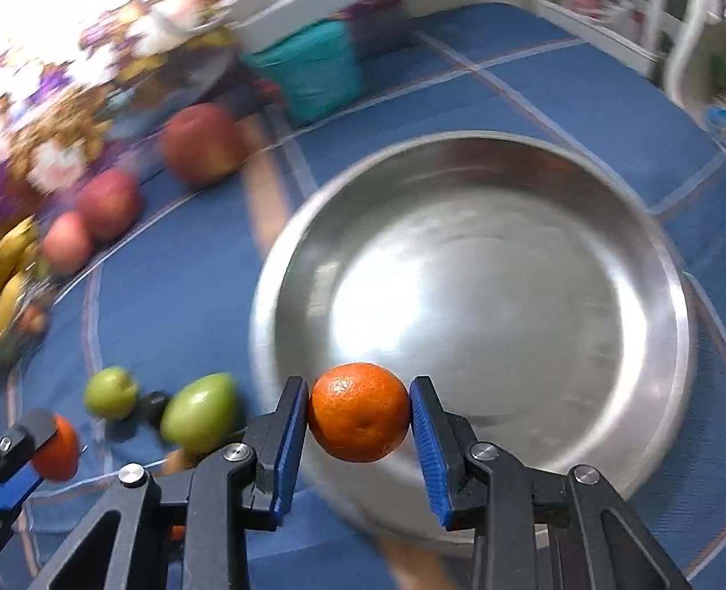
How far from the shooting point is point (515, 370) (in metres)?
0.168

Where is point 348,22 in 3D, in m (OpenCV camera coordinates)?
(-0.014, -0.286, 0.287)

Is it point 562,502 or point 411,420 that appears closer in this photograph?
point 562,502

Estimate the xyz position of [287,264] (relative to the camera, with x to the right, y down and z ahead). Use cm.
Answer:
(-4.2, -1.7, 19.2)

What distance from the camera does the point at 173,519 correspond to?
0.207ft

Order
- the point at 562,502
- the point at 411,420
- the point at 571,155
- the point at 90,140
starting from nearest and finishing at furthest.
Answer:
1. the point at 562,502
2. the point at 411,420
3. the point at 571,155
4. the point at 90,140

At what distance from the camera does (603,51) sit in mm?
267

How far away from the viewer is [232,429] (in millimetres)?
180

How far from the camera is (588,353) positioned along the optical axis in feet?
0.525

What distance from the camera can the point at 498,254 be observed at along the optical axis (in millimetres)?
198

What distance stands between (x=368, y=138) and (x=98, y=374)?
0.275 meters

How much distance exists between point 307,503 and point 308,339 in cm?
9.0

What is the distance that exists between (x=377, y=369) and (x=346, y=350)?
3.05 inches

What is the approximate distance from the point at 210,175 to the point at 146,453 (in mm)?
230

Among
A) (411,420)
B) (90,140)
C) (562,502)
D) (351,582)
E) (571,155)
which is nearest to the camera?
(562,502)

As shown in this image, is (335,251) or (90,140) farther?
(90,140)

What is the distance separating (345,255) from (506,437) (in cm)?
13.8

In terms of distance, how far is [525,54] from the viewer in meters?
0.281

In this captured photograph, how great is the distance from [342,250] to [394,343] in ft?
0.214

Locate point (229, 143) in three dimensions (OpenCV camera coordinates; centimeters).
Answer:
(-11.3, -12.9, 26.4)

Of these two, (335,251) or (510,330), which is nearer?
(510,330)

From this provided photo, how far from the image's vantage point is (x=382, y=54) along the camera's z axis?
0.327 meters

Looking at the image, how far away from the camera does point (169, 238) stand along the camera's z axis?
0.272 meters
